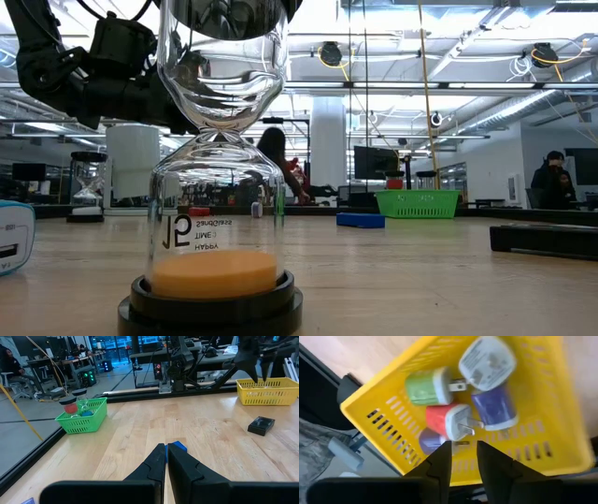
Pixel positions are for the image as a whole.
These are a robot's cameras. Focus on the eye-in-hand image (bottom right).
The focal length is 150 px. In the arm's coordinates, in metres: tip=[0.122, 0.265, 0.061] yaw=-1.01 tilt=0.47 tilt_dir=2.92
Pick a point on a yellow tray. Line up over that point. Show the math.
Yellow tray: at (383, 436)
Where the gripper would land: (473, 421)
Error right in the image ≈ -0.082 m
Error up in the image ≈ -0.023 m
Image right, in the arm's axes = (cos(yaw), sin(yaw)) = (cos(-1.01), sin(-1.01)) = (0.532, -0.847)
Image up, in the arm's axes = (-sin(yaw), cos(yaw)) = (0.847, 0.532)
Move = error right × image right + error up × image up = -0.082 × (0.532, -0.847) + (-0.023) × (0.847, 0.532) = (-0.063, 0.057) m
Goal = tip + move = (0.122, 0.265) + (-0.063, 0.057) = (0.059, 0.322) m
Distance to move = √((-0.063)² + 0.057²) = 0.085 m
Already lined up (within 0.02 m)? 0.085 ≥ 0.02, so no
